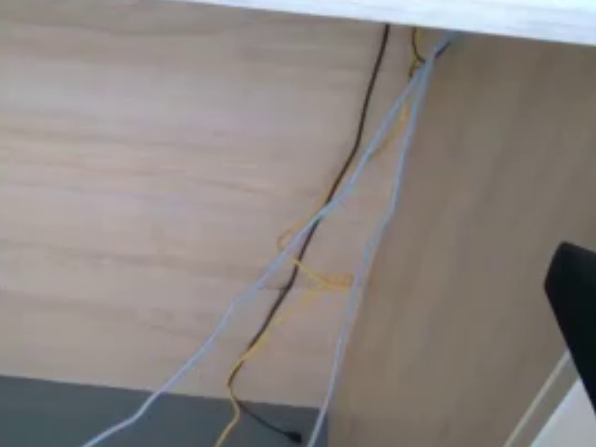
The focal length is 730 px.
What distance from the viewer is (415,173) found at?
0.856 meters

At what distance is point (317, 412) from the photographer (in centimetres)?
125.0

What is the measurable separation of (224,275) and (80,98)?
0.331 m

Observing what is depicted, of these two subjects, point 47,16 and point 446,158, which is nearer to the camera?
point 446,158

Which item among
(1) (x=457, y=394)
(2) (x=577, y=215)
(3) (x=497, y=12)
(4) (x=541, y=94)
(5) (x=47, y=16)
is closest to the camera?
(3) (x=497, y=12)

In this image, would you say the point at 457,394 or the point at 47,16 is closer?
the point at 457,394

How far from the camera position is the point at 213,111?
0.906 metres

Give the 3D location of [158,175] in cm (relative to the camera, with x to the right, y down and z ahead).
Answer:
(-18.6, -6.1, 96.4)

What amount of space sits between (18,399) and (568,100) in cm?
103.1

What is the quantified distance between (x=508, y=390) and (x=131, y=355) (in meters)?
0.810

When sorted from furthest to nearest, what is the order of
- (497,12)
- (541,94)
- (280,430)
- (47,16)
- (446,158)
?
(280,430)
(47,16)
(446,158)
(541,94)
(497,12)

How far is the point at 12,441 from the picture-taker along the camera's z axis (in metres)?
1.150

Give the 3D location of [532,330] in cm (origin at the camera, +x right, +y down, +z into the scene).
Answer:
(15.0, 7.1, 48.8)

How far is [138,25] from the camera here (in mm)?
842

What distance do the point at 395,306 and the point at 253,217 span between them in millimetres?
243

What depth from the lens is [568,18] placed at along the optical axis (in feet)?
0.855

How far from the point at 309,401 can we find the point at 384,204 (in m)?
0.436

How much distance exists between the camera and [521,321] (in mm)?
508

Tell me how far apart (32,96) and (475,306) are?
0.594m

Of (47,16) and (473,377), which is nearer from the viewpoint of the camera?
(473,377)

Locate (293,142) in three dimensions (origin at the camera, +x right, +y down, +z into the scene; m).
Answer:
(-0.009, -0.097, 0.927)

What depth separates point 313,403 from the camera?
1242 mm

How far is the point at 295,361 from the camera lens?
117.5cm
